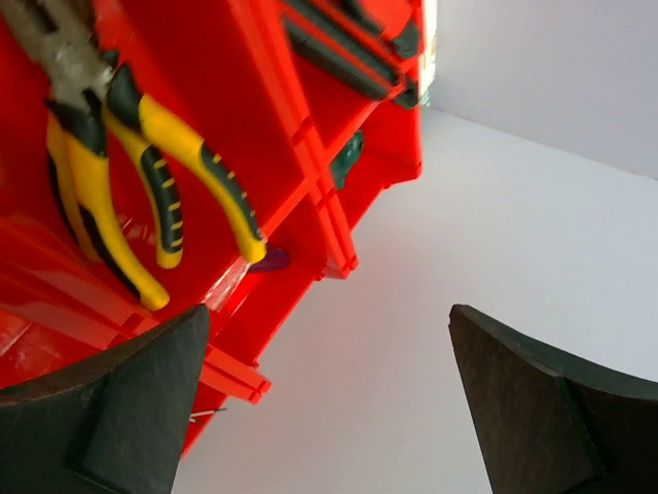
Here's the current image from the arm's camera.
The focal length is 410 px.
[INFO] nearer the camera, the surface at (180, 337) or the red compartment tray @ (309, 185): surface at (180, 337)
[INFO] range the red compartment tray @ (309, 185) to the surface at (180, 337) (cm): 12.8
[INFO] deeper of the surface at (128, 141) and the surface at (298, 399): surface at (298, 399)
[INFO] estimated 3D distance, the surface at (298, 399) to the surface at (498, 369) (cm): 32.7
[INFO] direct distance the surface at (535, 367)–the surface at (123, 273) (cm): 16.4
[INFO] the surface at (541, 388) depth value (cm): 8.5
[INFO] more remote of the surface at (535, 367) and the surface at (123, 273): surface at (123, 273)
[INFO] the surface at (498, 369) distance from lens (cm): 10.6
